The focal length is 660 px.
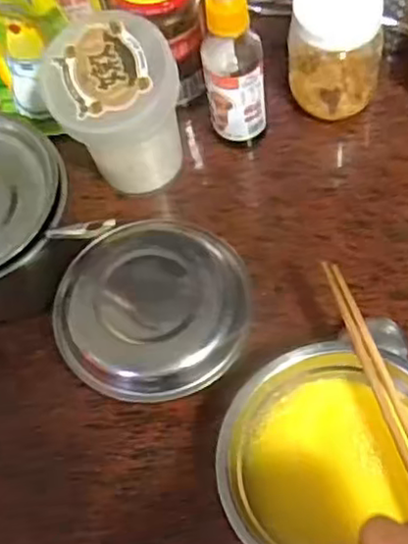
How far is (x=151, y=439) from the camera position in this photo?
515mm

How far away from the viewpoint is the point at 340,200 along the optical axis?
0.602 meters

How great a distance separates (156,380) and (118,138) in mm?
196

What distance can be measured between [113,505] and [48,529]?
0.051 m

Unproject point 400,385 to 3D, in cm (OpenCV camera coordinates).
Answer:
(14.1, 8.2, 45.3)

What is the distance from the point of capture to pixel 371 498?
1.486 feet

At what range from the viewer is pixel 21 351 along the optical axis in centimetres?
55.2

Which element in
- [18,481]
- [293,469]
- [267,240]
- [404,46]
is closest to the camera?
[293,469]

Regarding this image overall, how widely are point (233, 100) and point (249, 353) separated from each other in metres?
0.212

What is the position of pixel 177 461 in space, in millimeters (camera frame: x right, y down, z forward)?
(-21, 148, 504)

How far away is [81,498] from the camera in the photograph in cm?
50.3

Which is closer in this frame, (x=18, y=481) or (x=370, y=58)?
(x=18, y=481)

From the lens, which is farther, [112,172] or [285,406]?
[112,172]

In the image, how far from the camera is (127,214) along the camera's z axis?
62.4 centimetres

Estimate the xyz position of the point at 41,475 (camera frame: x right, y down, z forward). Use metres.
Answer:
(-0.126, 0.161, 0.515)

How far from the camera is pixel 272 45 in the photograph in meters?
0.657

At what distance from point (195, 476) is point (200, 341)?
0.345ft

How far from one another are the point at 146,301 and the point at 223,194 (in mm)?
154

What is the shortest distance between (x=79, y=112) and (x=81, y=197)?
10.6 cm

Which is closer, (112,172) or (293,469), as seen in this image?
(293,469)

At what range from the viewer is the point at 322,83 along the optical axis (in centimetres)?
64.2

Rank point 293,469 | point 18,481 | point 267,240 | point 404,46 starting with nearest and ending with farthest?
point 293,469 → point 18,481 → point 267,240 → point 404,46

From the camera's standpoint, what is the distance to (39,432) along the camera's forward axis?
0.530 metres
